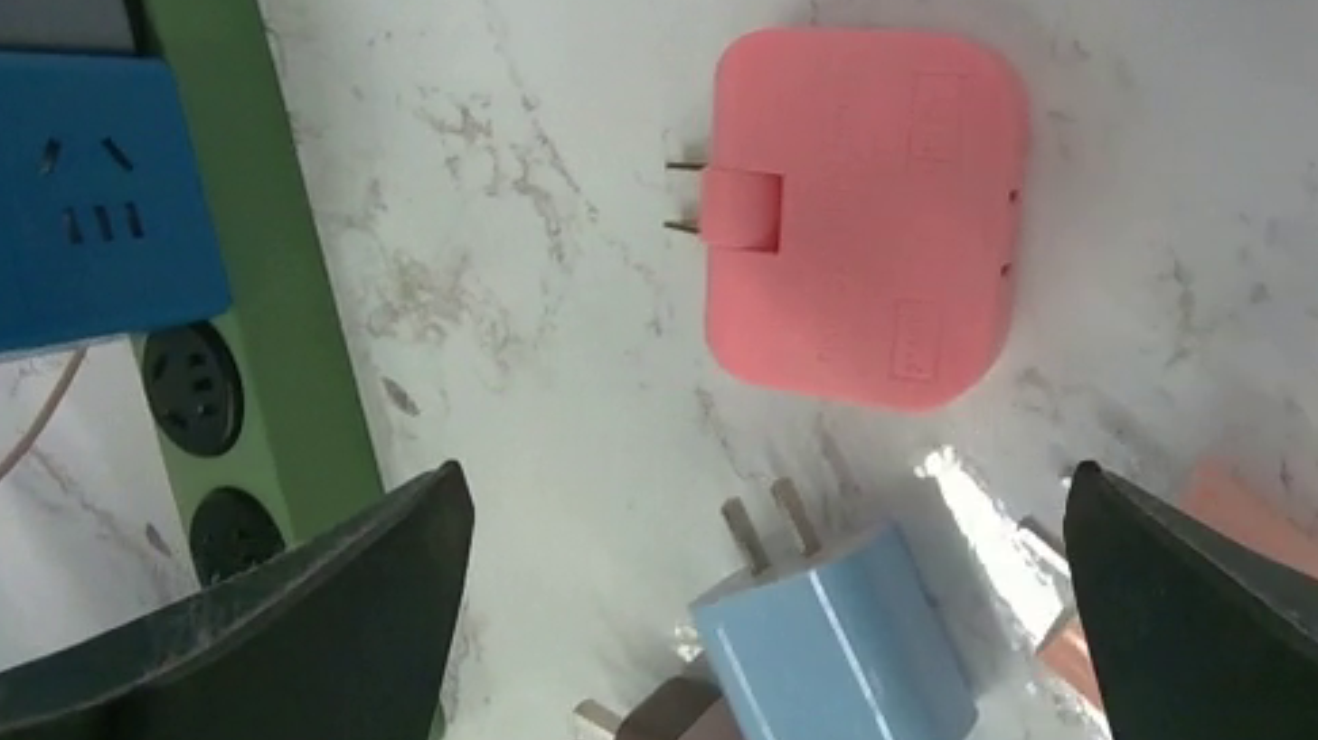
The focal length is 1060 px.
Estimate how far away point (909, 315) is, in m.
0.18
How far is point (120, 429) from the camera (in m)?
0.33
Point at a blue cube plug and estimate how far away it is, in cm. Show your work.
Location: (63, 223)
Opposite edges: (73, 58), (73, 342)
Span in the image = 342 - 58 = 284 px
Real span ≈ 6.0 cm
Depth = focal length * real span / span in the image = 1060 * 6.0 / 284 = 22.4 cm
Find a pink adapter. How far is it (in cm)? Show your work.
Location: (866, 172)
Opposite edges: (826, 397), (860, 30)
Span in the image = sqrt((860 - 826)^2 + (397 - 30)^2) = 369 px
Real span ≈ 6.4 cm
Depth = focal length * real span / span in the image = 1060 * 6.4 / 369 = 18.4 cm
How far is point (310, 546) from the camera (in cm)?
11.4
